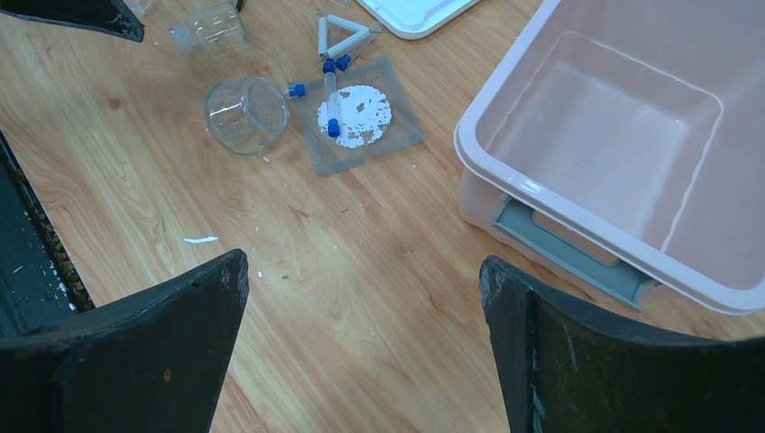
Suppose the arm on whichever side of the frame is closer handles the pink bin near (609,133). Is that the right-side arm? Yes.
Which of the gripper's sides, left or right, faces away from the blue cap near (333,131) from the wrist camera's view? Right.
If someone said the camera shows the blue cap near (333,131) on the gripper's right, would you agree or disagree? Disagree.
